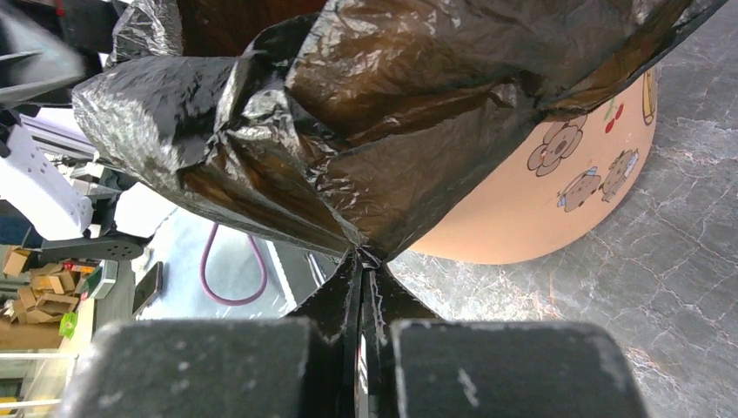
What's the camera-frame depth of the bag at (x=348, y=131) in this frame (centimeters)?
Looking through the camera, the bag at (x=348, y=131) is about 9.9 cm away.

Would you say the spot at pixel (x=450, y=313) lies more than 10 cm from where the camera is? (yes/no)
yes

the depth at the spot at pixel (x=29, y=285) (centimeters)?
The distance from the camera to the spot at pixel (x=29, y=285) is 402.2 cm.

